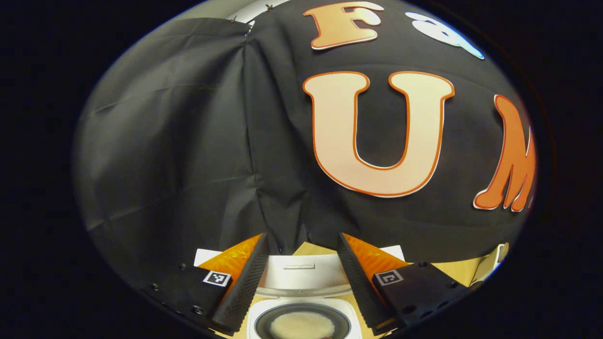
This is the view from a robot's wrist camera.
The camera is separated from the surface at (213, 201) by 471 mm.
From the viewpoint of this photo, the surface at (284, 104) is 454 mm away.
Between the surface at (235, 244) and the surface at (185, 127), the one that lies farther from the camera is the surface at (235, 244).
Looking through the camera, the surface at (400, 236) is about 328 mm away.
